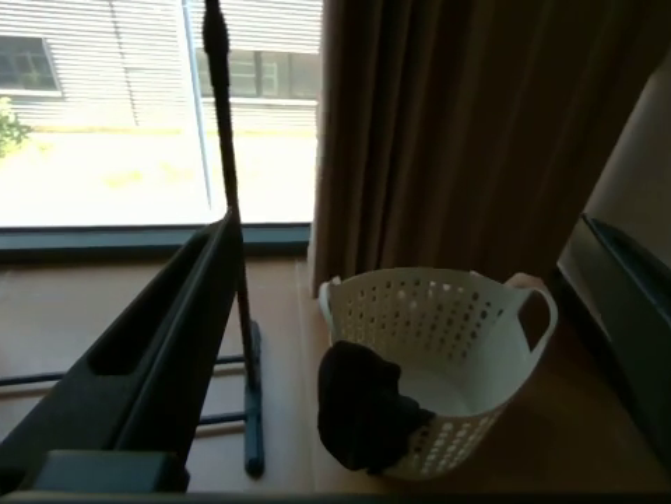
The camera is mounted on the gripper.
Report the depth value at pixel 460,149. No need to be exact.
around 113 centimeters

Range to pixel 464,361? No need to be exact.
around 106 centimeters

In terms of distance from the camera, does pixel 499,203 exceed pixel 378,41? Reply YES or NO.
YES

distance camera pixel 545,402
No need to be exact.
around 107 centimeters

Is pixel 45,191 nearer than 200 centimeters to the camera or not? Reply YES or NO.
YES

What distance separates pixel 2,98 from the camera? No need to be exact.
around 123 centimeters

